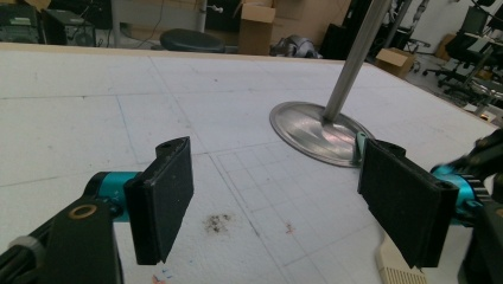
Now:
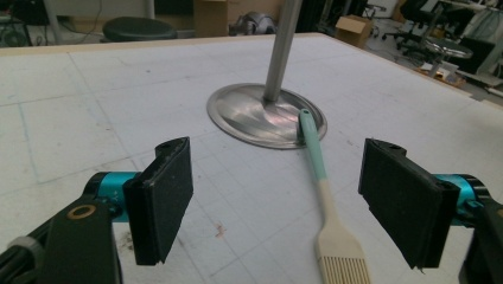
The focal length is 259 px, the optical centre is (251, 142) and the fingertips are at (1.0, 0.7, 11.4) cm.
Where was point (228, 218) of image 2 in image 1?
[295, 219]
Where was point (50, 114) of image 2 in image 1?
[140, 107]
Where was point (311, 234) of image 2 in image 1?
[372, 246]
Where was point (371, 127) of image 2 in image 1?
[424, 158]
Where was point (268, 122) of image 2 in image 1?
[325, 140]
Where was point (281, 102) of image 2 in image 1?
[338, 123]
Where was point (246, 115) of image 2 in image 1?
[304, 131]
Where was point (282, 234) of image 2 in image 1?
[345, 242]
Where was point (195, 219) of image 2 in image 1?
[267, 215]
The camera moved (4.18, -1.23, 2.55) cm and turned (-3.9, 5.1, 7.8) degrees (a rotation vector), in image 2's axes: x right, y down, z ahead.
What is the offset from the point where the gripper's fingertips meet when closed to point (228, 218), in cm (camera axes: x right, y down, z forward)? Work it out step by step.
In image 1: (295, 219)
Lens distortion: small
With the camera's turn undone = (295, 219) rotated by (3.9, -5.1, -7.8) degrees = (280, 194)
Disparity in x = 280 - 228 = 52 px
Pixels from centre = 280 - 251 = 29 px
Depth = (focal length * move right - pixels from centre * move ahead) / disparity = (259 * 4.18 - 29 * 2.55) / 52 = (1082.62 - 73.95) / 52 = 1008.67 / 52 = 19.4 cm
Right of the camera = (x - centre x) * depth / focal length = (228 - 251) * 19.4 / 259 = -1.7 cm
Down from the camera = (y - centre y) * depth / focal length = (218 - 142) * 19.4 / 259 = 5.7 cm
Offset = (right, down, depth) - fingertips = (-1.7, 5.7, 19.4) - (1.0, 0.7, 11.4) = (-2.7, 5.0, 8.0) cm
Between the fingers? no
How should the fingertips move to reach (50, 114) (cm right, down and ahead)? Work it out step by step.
In image 1: (140, 107)
Lens distortion: small
With the camera's turn undone = (140, 107) rotated by (3.9, -5.1, -7.8) degrees = (105, 105)
Disparity in x = 105 - 50 = 55 px
Pixels from centre = 105 - 251 = -146 px
Depth = (focal length * move right - pixels from centre * move ahead) / disparity = (259 * 4.18 - (-146) * 2.55) / 55 = (1082.62 - (-372.3)) / 55 = 1454.92 / 55 = 26.5 cm
Right of the camera: about -20.9 cm
Down from the camera: about -2.9 cm
Offset = (right, down, depth) - fingertips = (-20.9, -2.9, 26.5) - (1.0, 0.7, 11.4) = (-21.9, -3.6, 15.1) cm
Between the fingers? no
